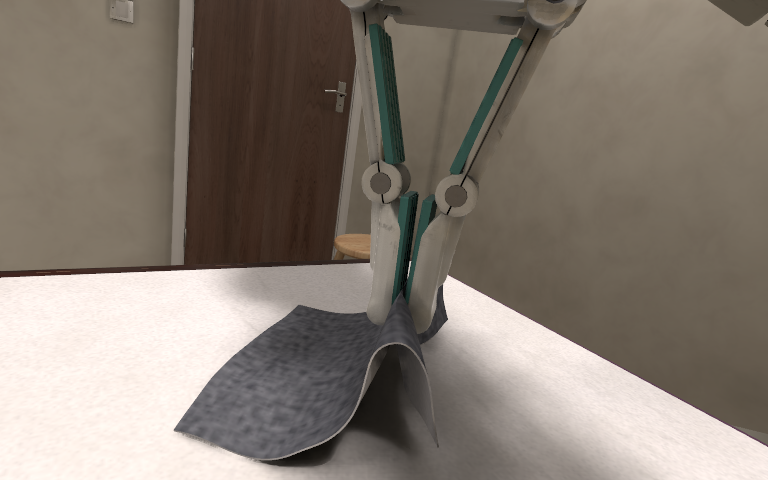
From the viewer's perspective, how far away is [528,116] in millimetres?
2257

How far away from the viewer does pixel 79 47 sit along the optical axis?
5.900 ft

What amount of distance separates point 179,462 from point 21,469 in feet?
0.14

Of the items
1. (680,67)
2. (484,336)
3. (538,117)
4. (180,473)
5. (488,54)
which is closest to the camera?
(180,473)

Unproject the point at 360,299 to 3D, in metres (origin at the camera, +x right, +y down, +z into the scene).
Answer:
(-0.016, 0.041, 0.306)

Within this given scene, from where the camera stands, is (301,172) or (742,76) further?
(301,172)

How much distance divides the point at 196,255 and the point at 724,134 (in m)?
2.22

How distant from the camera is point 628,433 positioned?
0.651 ft

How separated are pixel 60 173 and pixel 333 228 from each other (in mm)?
1270

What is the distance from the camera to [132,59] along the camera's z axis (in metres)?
1.90

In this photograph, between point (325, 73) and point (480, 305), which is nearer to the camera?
point (480, 305)

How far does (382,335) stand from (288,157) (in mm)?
2216

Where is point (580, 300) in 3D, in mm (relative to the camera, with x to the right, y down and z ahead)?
(890, 274, 2020)

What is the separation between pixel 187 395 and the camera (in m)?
0.18

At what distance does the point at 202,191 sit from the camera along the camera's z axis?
6.869 feet

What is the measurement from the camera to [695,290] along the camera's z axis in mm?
1630

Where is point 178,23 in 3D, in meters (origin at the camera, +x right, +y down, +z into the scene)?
(-0.899, -0.947, 1.951)

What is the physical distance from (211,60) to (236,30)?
0.577 feet

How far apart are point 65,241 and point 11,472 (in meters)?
2.23

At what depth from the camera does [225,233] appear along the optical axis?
220.5cm

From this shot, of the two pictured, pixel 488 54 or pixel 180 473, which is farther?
pixel 488 54

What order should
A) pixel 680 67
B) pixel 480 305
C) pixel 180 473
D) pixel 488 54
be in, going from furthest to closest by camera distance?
pixel 488 54 → pixel 680 67 → pixel 480 305 → pixel 180 473

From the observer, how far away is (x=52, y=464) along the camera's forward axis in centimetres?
13.8
